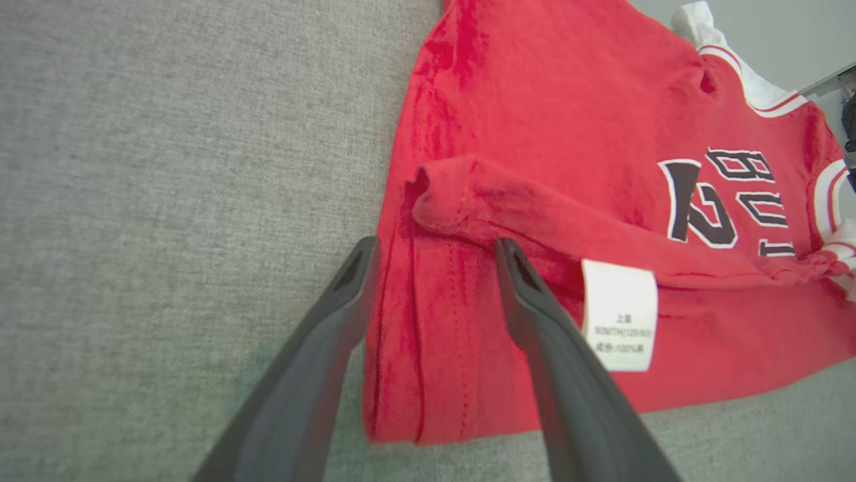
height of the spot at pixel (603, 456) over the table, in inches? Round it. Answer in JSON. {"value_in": 2}
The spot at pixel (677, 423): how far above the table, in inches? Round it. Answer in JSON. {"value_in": 0}
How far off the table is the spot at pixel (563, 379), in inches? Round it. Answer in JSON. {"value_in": 2}
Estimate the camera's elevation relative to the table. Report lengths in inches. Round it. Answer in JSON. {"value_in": 4}
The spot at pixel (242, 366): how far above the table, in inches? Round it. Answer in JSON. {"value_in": 0}
